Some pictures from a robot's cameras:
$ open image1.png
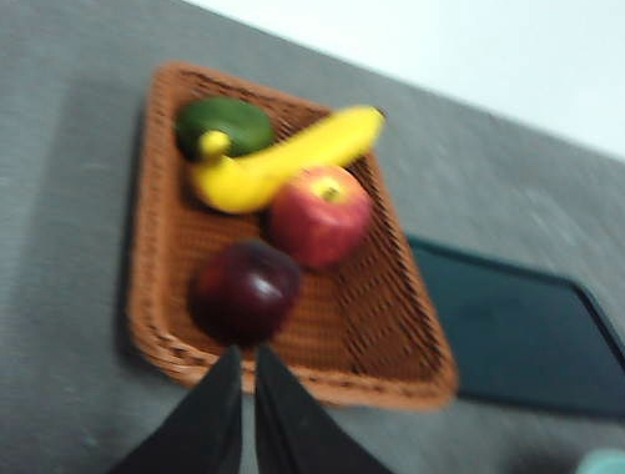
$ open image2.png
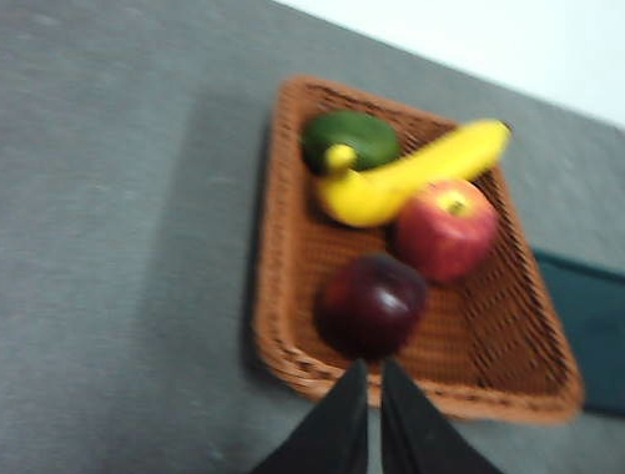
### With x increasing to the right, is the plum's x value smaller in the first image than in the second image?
yes

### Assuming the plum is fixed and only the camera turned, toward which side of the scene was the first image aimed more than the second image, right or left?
right

